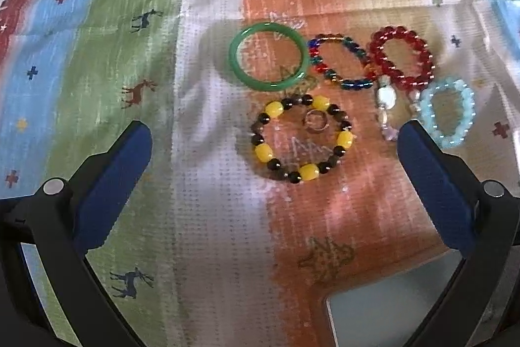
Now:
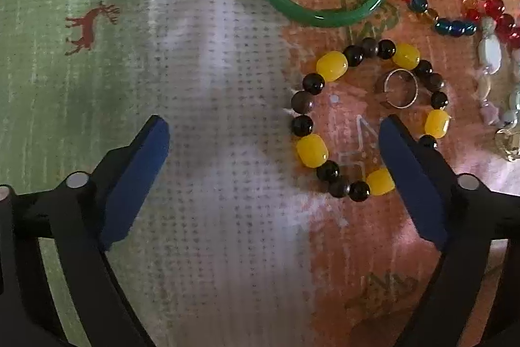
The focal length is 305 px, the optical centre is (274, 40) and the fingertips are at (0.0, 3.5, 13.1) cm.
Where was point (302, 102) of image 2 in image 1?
[257, 128]
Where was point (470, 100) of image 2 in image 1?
[373, 127]
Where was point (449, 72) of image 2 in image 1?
[355, 111]
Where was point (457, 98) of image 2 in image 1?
[363, 126]
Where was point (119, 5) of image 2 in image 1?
[156, 81]
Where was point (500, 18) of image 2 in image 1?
[393, 74]
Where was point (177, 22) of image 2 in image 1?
[189, 90]
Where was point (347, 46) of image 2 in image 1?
[283, 99]
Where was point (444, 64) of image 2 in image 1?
[350, 107]
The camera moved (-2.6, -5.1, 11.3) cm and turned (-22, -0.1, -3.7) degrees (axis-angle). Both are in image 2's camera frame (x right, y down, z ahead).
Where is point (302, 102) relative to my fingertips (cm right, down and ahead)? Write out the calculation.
Match in image 1: (257, 128)
Lens distortion: small
Corrected for the turn = (257, 128) rotated by (22, 0.1, 3.7) degrees = (256, 7)
Disparity in y = 7 - 102 = -95 px
Pixels from centre = 7 - 40 = -33 px
Depth = (focal length * move down - pixels from centre * move ahead) / disparity = (305 * (-5.1) - (-33) * 11.3) / (-95) = (-1555.5 - (-372.9)) / (-95) = -1182.6 / (-95) = 12.4 cm
Right of the camera = (x - centre x) * depth / focal length = (302 - 274) * 12.4 / 305 = 1.1 cm
Down from the camera = (y - centre y) * depth / focal length = (102 - 40) * 12.4 / 305 = 2.5 cm
From the fingertips = (right, down, depth) - fingertips = (1.1, 2.5, 12.4) - (0.0, 3.5, 13.1) = (1.1, -1.0, -0.7) cm
Would the fingertips close on that exact spot? maybe
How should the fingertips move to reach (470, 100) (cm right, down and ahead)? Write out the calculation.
Match in image 1: (373, 127)
Lens distortion: too large to triangulate
Depth by eye ~ 14.0 cm
Right of the camera ~ 10.8 cm
Down from the camera ~ 3.3 cm
From the fingertips = (right, down, depth) - fingertips = (10.8, 3.3, 14.0) - (0.0, 3.5, 13.1) = (10.8, -0.2, 0.9) cm
Would the fingertips close on that exact spot? no
